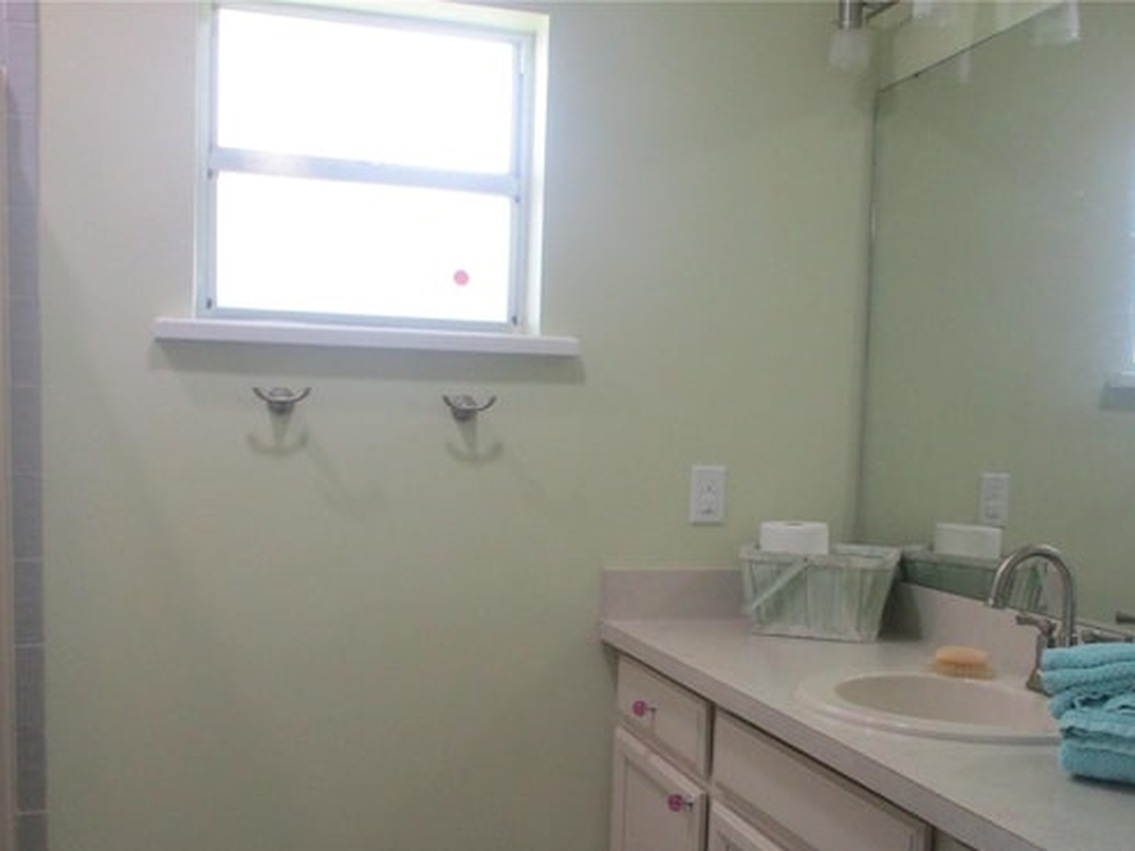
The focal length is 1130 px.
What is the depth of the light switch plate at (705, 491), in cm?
231.4
